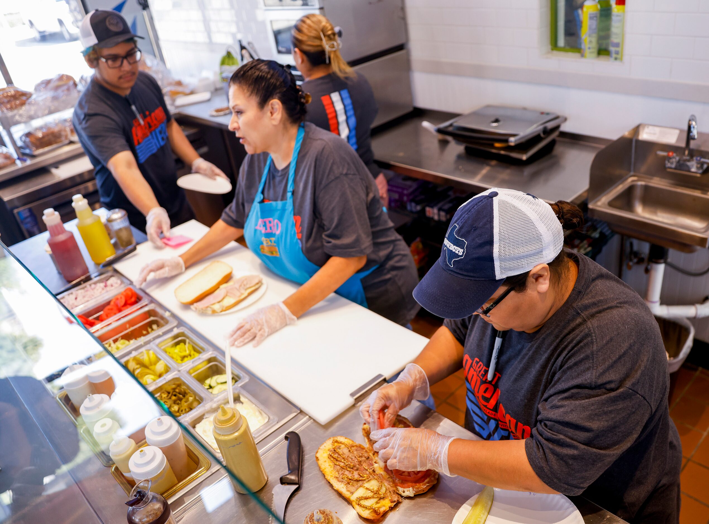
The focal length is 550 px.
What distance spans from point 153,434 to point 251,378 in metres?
0.59

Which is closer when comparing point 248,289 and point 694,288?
point 248,289

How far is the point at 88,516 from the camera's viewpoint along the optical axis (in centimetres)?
119

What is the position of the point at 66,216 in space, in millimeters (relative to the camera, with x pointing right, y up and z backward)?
(-2211, 353, -4262)

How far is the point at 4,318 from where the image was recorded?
5.31 feet

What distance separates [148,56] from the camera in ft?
17.0

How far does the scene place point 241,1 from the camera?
184 inches

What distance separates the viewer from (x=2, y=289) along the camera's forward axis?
170cm

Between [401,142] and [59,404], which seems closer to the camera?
[59,404]

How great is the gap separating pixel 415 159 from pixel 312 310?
184 cm

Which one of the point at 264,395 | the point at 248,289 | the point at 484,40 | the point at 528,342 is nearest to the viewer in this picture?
the point at 528,342

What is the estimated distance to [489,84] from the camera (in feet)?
12.7

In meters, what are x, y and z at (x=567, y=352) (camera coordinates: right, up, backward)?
(0.48, -0.20, -1.24)

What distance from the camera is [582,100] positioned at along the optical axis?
343cm

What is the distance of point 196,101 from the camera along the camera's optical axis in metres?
5.26

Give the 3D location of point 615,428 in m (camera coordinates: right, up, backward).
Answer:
(0.54, -0.35, -1.16)

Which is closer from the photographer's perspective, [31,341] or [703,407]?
[31,341]

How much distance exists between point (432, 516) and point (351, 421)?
397 millimetres

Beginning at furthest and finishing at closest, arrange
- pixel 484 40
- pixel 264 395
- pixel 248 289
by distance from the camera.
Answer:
pixel 484 40 → pixel 248 289 → pixel 264 395

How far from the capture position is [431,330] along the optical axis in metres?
3.99

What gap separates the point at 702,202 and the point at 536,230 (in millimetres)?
2216

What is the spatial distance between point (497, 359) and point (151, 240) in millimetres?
2001

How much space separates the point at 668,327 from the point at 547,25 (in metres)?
1.97
